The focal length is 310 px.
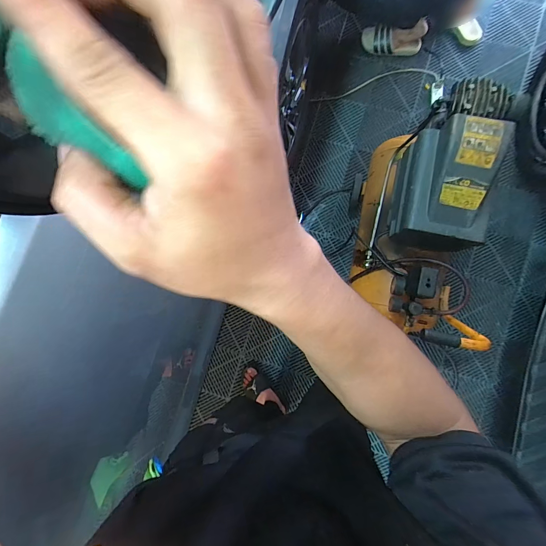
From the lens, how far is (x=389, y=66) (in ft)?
4.199

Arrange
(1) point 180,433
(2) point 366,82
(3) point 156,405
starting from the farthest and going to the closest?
(2) point 366,82 > (1) point 180,433 > (3) point 156,405

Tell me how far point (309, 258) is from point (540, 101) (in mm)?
1494

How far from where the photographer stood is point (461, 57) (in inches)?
49.84

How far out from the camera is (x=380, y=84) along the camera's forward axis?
50.11 inches

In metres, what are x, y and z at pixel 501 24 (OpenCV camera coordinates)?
(0.950, -1.032, 1.274)

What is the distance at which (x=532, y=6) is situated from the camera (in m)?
1.222

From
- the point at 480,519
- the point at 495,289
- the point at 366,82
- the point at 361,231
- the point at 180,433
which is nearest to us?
the point at 480,519

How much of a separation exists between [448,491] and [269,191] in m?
0.234

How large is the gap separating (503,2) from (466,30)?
0.730ft

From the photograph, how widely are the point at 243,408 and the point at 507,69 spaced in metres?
1.670

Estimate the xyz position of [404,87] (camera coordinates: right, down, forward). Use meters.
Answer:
(0.541, -0.757, 1.261)

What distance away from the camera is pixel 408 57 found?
1285 mm

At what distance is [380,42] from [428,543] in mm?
1556

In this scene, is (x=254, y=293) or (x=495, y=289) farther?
(x=495, y=289)

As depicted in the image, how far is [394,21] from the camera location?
116.4 cm

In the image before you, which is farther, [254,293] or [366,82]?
[366,82]

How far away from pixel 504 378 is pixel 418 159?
0.880 meters

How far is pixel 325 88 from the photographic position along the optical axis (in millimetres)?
1282

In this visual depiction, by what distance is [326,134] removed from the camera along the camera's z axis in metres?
1.302

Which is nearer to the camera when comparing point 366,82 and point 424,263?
point 424,263

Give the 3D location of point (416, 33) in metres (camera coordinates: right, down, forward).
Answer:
(0.552, -0.918, 1.184)

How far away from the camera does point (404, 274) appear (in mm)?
835
